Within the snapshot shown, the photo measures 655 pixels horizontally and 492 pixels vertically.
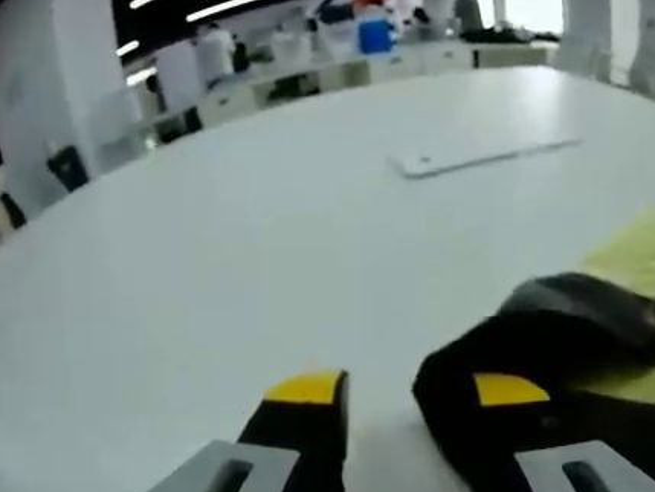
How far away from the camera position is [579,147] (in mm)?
294

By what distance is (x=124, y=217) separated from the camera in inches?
17.53

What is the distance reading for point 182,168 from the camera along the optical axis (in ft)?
1.821

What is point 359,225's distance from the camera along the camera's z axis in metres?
0.265

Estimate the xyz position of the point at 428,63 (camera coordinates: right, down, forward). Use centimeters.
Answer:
(64.9, -128.9, 194.1)

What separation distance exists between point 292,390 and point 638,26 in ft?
17.010

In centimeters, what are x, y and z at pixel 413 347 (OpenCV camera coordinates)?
(4.3, 5.4, 16.1)

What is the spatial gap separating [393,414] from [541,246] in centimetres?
15.2

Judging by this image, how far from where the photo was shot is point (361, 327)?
0.181m

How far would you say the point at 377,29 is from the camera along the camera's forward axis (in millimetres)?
1945

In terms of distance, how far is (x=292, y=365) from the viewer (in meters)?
0.172

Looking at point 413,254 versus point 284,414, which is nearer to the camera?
point 284,414

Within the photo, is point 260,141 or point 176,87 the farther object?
point 176,87

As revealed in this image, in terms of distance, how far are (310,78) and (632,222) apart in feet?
16.352

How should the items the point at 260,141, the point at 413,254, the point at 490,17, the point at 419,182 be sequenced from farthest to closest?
the point at 490,17 → the point at 260,141 → the point at 419,182 → the point at 413,254

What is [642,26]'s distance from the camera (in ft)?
6.261

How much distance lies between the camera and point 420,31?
3574 mm

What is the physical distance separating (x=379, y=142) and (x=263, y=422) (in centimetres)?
38.5

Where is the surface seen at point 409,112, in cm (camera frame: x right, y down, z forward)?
(13.3, -22.8, 50.5)

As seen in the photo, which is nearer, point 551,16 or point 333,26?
point 333,26

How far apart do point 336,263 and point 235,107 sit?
2065mm

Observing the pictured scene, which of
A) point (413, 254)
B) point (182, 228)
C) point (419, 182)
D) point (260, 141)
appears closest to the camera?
point (413, 254)

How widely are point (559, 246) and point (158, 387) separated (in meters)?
0.289
